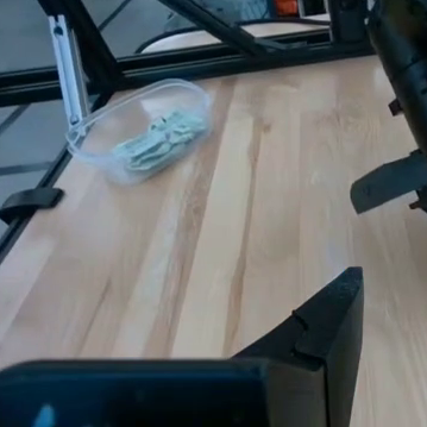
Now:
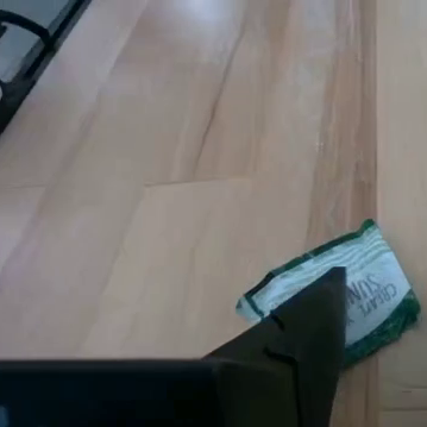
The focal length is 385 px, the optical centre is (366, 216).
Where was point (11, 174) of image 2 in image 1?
out of view
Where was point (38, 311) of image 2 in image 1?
out of view
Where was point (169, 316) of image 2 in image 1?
out of view
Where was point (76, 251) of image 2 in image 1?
out of view
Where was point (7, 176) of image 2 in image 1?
out of view
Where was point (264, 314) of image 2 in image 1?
on the gripper
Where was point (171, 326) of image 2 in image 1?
out of view
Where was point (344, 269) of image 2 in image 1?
on the gripper
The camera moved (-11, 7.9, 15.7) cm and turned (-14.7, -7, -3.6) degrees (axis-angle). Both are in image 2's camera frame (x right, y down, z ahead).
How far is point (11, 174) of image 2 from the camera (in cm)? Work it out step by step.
Same point in image 1: out of view, so can't triangulate
Depth: about 15.0 cm
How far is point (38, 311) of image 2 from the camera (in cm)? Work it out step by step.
Same point in image 1: out of view, so can't triangulate
Depth: about 11.7 cm
